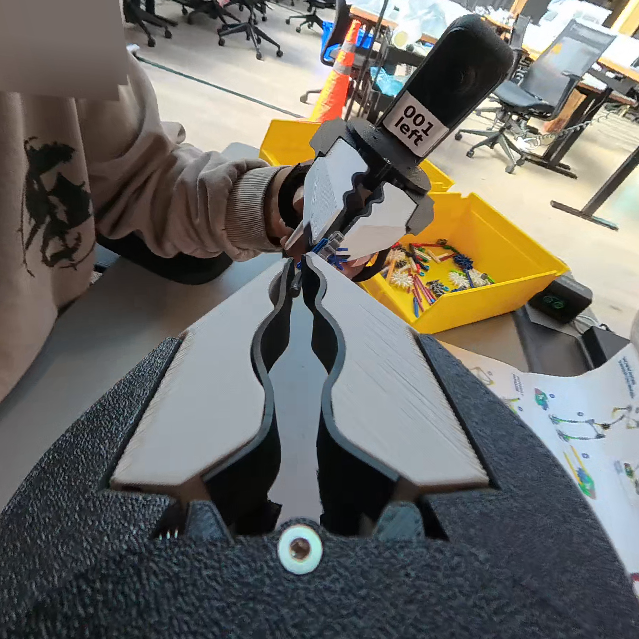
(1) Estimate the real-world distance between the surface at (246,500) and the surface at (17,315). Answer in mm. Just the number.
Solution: 353
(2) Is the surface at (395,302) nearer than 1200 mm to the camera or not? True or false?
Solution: true
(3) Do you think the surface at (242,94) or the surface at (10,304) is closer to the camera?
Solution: surface at (10,304)
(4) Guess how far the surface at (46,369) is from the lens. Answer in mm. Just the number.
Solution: 353
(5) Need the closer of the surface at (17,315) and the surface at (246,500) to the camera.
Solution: surface at (246,500)
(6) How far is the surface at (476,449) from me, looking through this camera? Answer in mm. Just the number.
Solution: 73
